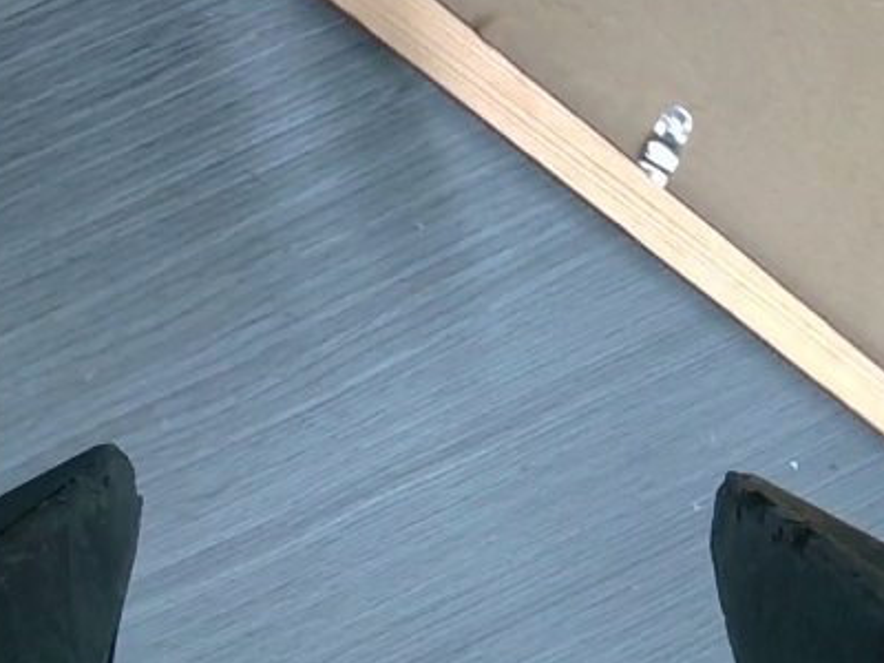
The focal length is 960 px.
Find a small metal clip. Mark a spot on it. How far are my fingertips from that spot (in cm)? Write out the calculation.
Where the fingertips would meet: at (425, 484), depth ≈ 14.9 cm
Small metal clip: at (670, 131), depth ≈ 25.4 cm
Ahead = object depth - fingertip depth = 25.4 - 14.9 = 10.5 cm
Right of the fingertips ≈ 6.3 cm
Down from the fingertips ≈ -8.1 cm
Distance = √(ahead² + right² + down²) = √(10.5² + 6.3² + (-8.1)²) = 14.7 cm
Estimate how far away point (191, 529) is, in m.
0.265
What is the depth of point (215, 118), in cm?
22.9
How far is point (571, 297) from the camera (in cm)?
26.7
